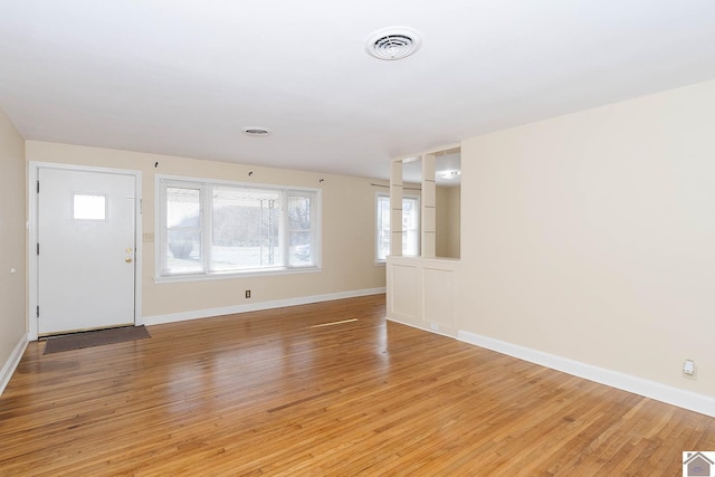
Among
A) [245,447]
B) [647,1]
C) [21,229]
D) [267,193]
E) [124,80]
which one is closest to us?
[647,1]

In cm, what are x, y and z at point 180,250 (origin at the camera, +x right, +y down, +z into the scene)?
(-250, 17, 535)

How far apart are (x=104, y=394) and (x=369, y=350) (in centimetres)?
231

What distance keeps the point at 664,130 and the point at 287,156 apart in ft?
13.2

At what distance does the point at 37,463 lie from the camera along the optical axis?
2.03 metres

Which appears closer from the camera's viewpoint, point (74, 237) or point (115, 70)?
point (115, 70)

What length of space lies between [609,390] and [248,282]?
4679mm

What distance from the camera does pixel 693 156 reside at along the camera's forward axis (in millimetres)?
2680

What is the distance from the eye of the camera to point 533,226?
143 inches

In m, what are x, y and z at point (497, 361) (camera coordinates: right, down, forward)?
(1.34, 1.17, 3.62)

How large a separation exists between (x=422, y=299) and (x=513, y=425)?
2.39m

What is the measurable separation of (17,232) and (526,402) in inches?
193

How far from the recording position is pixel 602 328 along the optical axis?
3.16 m

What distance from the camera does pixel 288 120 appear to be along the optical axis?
3.49 metres

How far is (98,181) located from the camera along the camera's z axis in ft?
15.4

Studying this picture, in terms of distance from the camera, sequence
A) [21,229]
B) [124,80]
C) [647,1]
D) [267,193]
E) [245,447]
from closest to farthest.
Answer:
[647,1], [245,447], [124,80], [21,229], [267,193]

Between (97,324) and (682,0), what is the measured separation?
596 centimetres

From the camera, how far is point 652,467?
6.59 ft

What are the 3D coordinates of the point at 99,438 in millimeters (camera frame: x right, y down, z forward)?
(-1547, 1201, 2279)

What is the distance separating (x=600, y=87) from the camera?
271 cm

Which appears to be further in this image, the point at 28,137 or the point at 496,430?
the point at 28,137

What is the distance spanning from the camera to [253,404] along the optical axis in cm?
272

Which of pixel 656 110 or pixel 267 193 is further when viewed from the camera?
pixel 267 193
